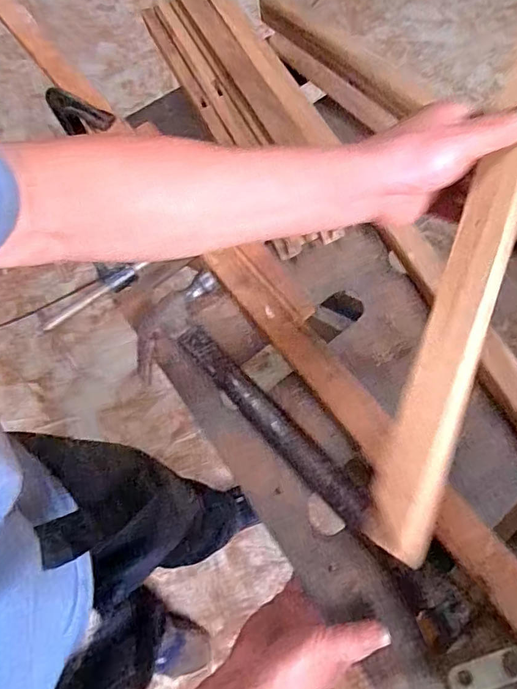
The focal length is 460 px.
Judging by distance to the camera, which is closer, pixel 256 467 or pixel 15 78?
pixel 256 467

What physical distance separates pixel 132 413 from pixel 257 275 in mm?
983

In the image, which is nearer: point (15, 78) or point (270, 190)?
point (270, 190)

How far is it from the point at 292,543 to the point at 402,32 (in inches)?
77.43

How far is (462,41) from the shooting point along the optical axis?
5.295ft

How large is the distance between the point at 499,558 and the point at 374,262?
0.31 m

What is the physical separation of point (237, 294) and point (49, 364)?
45.85 inches

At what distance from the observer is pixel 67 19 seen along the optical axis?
7.023ft

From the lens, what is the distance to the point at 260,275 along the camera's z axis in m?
0.51

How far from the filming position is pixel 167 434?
4.443ft

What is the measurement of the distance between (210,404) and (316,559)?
7.00 inches

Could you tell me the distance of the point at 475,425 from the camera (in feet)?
1.50

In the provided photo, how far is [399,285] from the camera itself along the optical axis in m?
0.52

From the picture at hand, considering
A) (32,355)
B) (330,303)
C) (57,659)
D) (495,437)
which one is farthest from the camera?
(32,355)

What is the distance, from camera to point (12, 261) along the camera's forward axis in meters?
0.33

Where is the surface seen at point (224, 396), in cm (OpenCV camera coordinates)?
(-3.4, 5.1, 49.5)

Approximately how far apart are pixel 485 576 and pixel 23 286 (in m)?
1.59

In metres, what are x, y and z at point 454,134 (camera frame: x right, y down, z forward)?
(0.130, -0.139, 0.276)

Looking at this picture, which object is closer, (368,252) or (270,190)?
(270,190)

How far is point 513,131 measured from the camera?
27.8 cm

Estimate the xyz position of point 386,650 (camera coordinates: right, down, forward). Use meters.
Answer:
(0.110, 0.253, 0.417)

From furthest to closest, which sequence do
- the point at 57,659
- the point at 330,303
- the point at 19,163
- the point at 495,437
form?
the point at 330,303, the point at 495,437, the point at 57,659, the point at 19,163

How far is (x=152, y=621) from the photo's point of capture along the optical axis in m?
1.14
